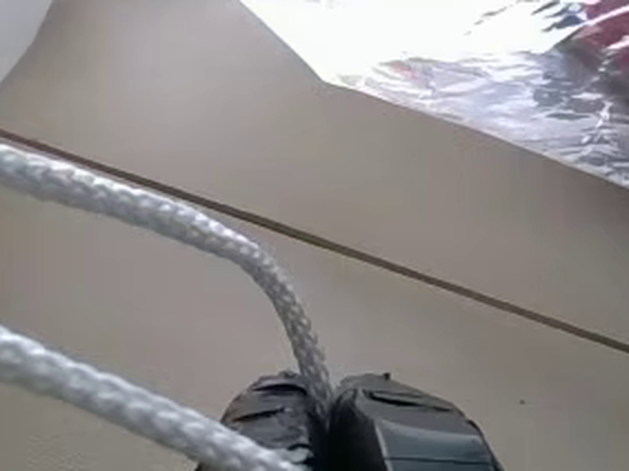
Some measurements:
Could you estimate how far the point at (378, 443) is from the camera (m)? 0.072 m
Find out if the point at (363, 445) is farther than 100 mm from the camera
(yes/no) no
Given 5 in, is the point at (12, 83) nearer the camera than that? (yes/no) no
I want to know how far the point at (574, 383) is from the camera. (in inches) 6.4 in
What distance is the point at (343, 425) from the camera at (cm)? 8.0 cm
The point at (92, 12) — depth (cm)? 25.1 cm
